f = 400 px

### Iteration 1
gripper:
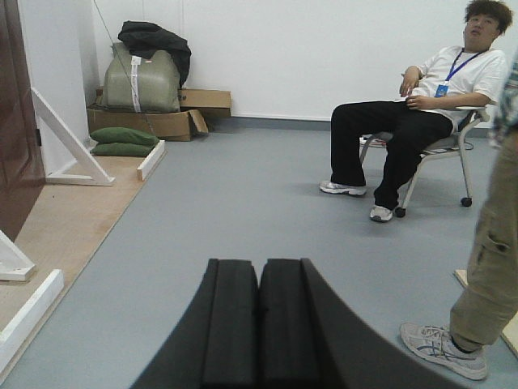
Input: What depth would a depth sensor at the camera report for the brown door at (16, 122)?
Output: 197 centimetres
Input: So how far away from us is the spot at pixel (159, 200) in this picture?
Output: 233 centimetres

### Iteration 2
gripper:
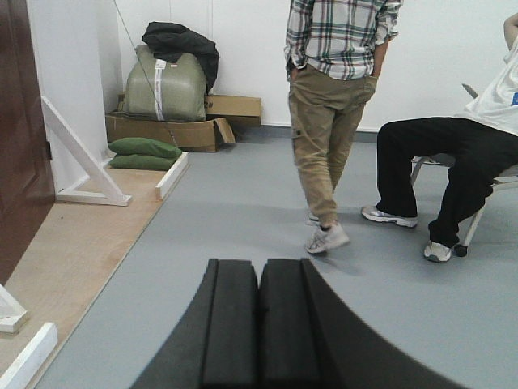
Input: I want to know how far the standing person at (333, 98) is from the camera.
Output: 177 centimetres
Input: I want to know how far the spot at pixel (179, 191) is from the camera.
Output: 245 centimetres
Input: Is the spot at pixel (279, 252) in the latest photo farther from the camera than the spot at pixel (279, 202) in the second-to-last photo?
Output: no
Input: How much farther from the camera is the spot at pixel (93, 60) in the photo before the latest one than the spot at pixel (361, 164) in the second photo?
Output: 60 centimetres
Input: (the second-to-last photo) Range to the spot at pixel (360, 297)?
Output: 159 centimetres
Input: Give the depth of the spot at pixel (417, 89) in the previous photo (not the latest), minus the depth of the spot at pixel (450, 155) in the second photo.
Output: 42 centimetres
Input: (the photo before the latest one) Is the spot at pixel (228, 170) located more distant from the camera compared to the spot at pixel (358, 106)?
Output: yes
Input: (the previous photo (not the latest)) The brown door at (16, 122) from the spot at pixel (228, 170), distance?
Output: 131 centimetres
